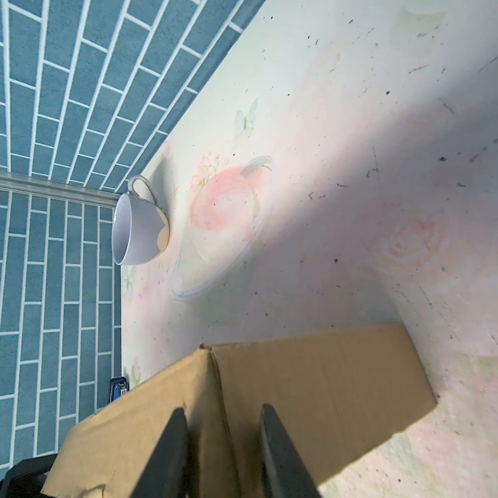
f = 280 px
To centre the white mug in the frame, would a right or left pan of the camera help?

left

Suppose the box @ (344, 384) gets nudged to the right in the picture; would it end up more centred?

no

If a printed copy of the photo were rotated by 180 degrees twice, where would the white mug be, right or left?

left

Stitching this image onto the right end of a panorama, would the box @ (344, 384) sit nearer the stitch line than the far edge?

no

